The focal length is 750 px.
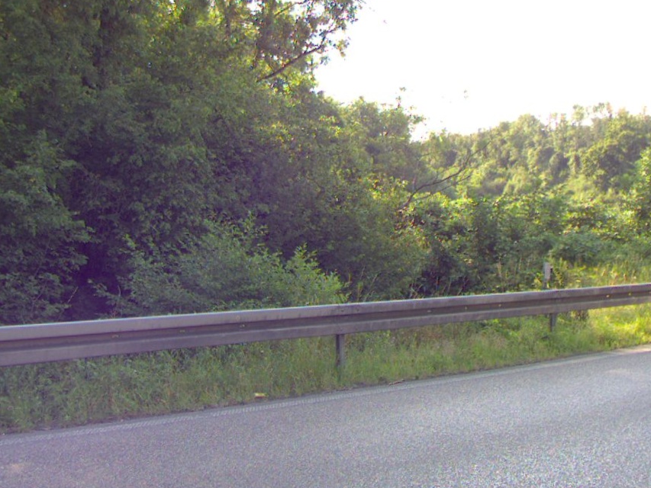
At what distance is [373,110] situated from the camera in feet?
85.8

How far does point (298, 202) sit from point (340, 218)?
3.70 ft

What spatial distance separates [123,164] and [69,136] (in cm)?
221

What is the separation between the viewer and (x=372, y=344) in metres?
8.87

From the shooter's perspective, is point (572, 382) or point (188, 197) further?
point (188, 197)

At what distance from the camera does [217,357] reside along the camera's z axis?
7871 millimetres

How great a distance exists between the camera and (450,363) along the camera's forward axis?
344 inches

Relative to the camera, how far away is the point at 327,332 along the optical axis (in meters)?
8.39

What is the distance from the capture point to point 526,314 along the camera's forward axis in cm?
1094

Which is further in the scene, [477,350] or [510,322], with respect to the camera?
[510,322]

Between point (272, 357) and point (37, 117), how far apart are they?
8.68m

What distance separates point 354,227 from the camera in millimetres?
19033

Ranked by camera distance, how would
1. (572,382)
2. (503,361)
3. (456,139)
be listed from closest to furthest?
(572,382) < (503,361) < (456,139)

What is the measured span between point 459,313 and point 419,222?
46.3ft

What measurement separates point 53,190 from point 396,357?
6.99 meters

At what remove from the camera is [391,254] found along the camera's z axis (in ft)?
66.2

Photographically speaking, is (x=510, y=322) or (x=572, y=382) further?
(x=510, y=322)

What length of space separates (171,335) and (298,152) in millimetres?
10818

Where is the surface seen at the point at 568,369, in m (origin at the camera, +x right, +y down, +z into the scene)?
(2.61, 1.31, 8.65)

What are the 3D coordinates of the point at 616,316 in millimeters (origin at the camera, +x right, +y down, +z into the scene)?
(4457, 1071, 12433)

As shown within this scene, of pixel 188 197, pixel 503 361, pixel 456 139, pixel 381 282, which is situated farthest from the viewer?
pixel 456 139

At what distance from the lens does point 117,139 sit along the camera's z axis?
14914 mm

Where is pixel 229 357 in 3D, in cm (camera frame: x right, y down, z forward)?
(-96, 107, 738)
